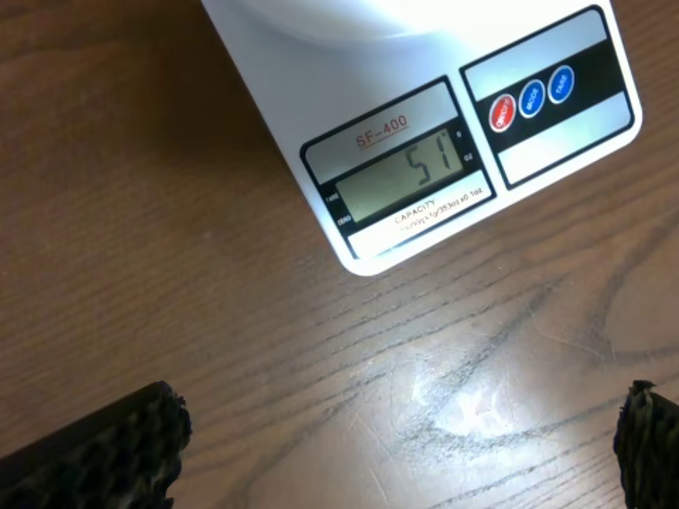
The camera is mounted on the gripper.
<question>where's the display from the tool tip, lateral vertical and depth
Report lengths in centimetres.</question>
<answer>0.3 cm left; 1.8 cm up; 11.5 cm forward.</answer>
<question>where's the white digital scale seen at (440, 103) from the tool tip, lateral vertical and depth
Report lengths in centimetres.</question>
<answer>1.3 cm right; 4.5 cm up; 12.5 cm forward.</answer>
